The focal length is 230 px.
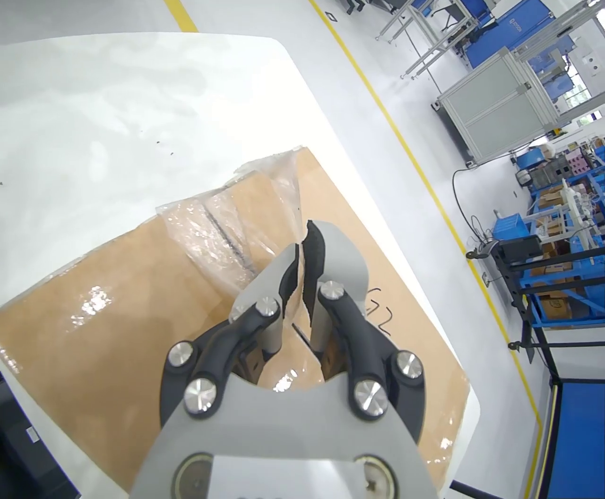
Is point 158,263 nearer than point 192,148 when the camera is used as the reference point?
Yes

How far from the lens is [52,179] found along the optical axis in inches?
9.55

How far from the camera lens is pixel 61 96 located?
0.263m

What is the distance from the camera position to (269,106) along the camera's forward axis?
42.4 cm

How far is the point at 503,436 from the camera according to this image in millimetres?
1579

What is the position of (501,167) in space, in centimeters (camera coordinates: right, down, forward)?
(343.9, -125.9, 338.5)

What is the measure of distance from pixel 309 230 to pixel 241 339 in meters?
0.064

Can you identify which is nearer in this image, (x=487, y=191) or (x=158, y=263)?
(x=158, y=263)

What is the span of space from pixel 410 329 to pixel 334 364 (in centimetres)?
17.0

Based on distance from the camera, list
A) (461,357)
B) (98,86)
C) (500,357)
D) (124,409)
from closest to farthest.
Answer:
1. (124,409)
2. (98,86)
3. (461,357)
4. (500,357)

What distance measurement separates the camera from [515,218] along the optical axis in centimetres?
237.3

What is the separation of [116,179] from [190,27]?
1488 mm

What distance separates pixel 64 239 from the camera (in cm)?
23.4

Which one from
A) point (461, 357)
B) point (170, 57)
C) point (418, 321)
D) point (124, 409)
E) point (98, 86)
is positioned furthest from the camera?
point (461, 357)

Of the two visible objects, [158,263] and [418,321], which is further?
[418,321]

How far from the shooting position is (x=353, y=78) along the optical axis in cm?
188.2

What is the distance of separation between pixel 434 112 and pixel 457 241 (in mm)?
1736

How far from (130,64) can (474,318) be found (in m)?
2.457

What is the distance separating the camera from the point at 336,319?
3.05 inches

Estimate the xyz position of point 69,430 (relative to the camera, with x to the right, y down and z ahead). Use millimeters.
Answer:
(-103, 87, 97)

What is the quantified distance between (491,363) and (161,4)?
11.067 feet

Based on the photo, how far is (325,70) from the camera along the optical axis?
1707 mm

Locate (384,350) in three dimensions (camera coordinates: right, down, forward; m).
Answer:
(0.031, 0.036, 0.075)
